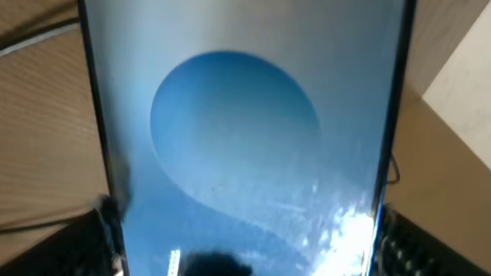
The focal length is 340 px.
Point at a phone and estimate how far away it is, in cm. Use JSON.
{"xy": [246, 12], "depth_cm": 7.3}
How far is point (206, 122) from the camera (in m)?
0.083
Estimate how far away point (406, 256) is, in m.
0.077
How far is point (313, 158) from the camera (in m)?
0.085
